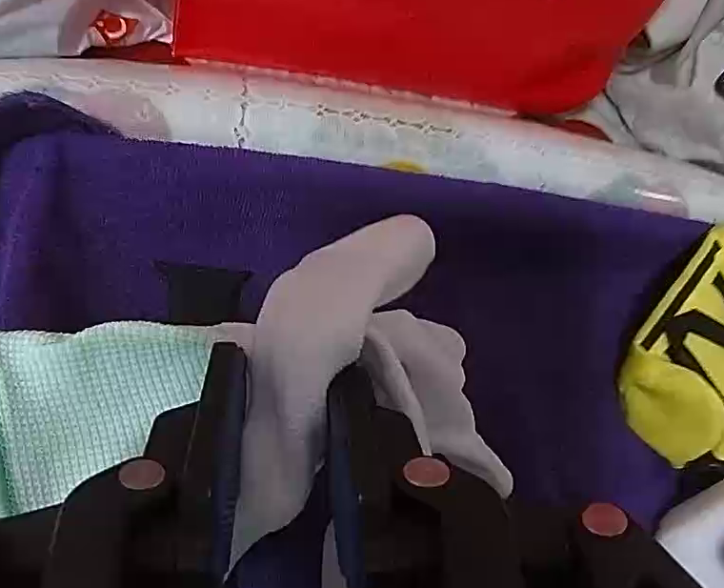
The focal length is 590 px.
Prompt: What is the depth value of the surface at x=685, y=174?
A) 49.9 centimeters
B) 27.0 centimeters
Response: B) 27.0 centimeters

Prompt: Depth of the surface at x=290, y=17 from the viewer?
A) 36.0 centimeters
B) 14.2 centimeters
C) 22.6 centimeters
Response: C) 22.6 centimeters

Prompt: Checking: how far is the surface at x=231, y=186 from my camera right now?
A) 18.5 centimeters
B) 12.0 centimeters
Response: A) 18.5 centimeters

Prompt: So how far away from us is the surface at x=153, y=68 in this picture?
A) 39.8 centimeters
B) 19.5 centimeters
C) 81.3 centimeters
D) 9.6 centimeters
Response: B) 19.5 centimeters

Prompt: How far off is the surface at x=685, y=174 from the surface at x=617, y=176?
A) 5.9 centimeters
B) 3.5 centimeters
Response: A) 5.9 centimeters

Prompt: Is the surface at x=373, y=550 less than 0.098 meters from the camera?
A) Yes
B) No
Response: A) Yes

